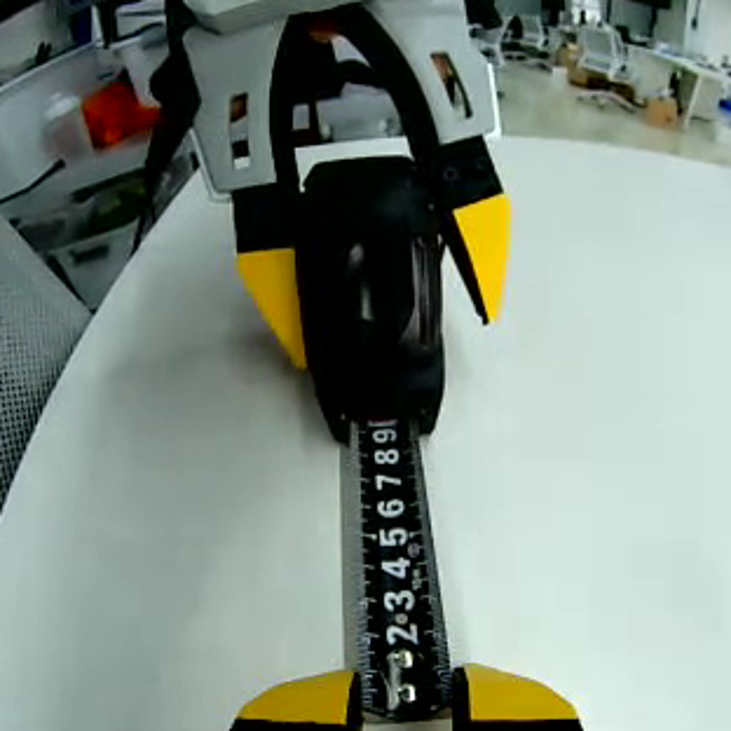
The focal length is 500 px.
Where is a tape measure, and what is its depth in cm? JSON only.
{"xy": [399, 643], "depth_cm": 12.2}
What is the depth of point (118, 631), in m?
0.132
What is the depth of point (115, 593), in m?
0.140
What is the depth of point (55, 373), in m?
0.236
